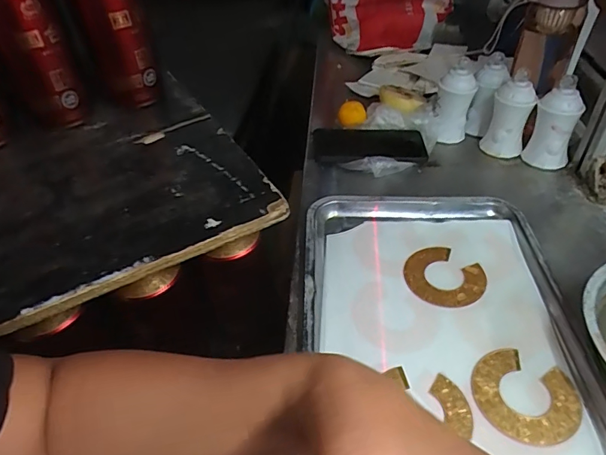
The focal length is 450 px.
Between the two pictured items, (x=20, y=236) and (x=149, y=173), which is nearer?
(x=20, y=236)

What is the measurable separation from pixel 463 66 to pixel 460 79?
17 millimetres

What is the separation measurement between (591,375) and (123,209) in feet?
1.54

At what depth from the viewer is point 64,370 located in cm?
29.1

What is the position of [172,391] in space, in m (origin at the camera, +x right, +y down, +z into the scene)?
(-0.076, 0.095, 0.260)

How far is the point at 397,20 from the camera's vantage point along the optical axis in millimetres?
912

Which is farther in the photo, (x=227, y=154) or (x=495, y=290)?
(x=227, y=154)

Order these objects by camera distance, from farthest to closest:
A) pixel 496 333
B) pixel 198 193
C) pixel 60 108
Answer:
pixel 60 108
pixel 198 193
pixel 496 333

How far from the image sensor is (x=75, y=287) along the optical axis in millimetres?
385

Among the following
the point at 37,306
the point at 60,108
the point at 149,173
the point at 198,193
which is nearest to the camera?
the point at 37,306

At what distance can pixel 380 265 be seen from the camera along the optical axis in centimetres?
49.3

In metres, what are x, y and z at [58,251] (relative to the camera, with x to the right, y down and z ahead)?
(-0.236, 0.023, 0.432)

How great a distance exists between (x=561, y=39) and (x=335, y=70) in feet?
1.46

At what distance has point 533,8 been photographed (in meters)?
0.60

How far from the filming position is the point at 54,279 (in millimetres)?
402

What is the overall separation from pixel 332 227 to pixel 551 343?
10.01 inches

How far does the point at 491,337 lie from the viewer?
1.385ft

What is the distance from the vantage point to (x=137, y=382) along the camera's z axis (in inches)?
10.69

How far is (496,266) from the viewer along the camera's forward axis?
0.48 metres

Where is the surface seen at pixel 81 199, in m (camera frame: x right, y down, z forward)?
(-0.244, -0.031, 0.492)

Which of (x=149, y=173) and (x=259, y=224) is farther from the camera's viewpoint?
(x=149, y=173)

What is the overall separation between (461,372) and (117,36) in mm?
584

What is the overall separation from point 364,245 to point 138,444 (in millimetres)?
327
